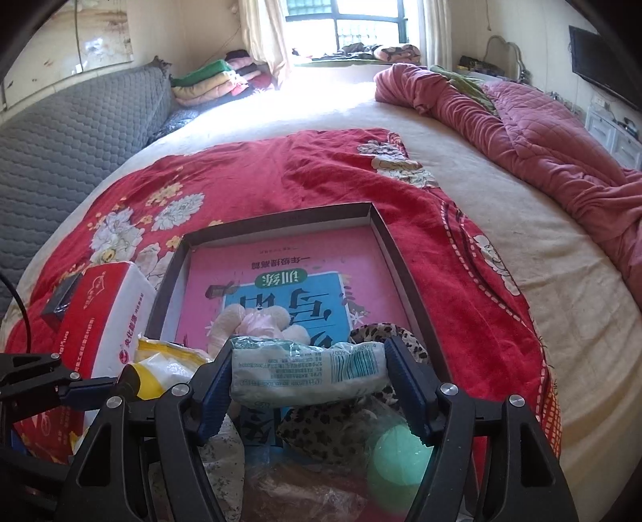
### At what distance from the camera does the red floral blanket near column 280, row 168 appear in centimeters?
Approximately 42.1 cm

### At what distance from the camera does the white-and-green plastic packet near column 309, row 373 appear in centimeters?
Approximately 9.7 cm

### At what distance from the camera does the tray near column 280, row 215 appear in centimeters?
Approximately 26.5 cm

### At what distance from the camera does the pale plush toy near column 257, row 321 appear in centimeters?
Approximately 17.0 cm

